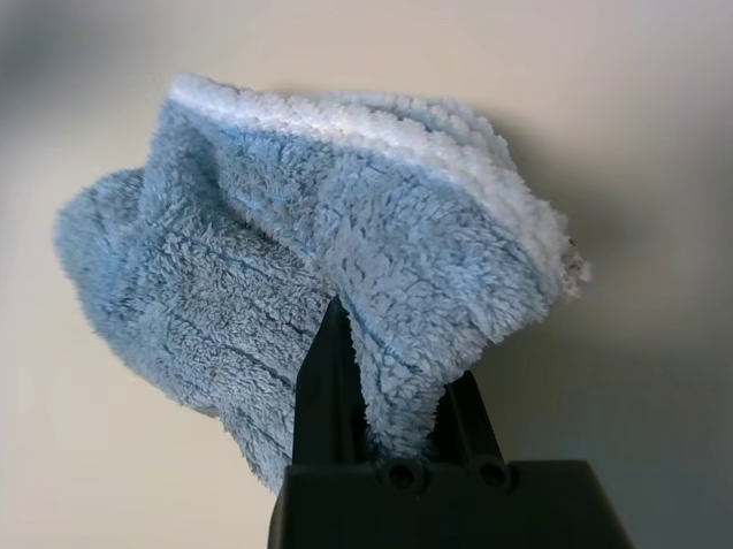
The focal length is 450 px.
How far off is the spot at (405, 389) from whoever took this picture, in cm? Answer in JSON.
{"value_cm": 8.9}
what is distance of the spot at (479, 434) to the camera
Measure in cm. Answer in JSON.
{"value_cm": 8.6}
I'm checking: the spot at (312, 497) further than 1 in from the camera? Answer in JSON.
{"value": true}
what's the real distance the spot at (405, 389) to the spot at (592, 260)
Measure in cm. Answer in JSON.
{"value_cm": 9.5}
